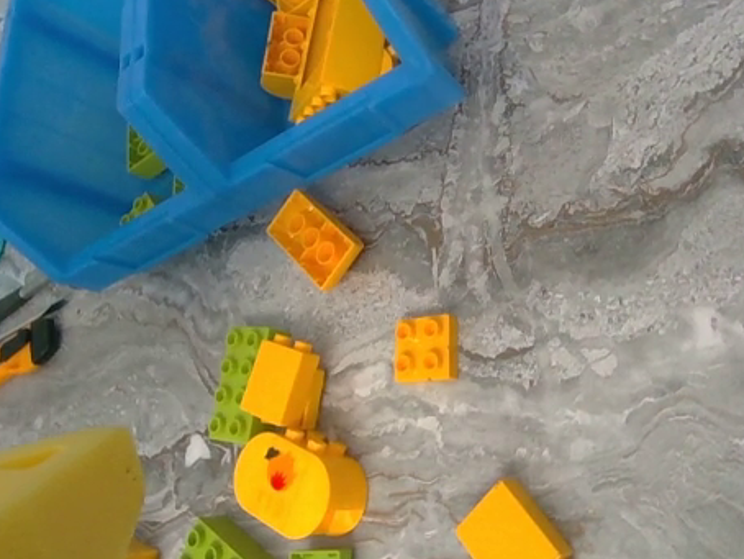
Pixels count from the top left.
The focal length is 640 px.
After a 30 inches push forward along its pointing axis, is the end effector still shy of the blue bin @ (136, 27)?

Nope.

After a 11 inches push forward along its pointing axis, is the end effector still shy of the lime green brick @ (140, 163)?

Yep.

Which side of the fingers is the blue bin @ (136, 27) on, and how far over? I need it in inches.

It's 7.0 inches left.

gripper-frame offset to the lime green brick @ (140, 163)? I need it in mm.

Move the gripper 227 millimetres left, 99 millimetres down and 373 millimetres forward.

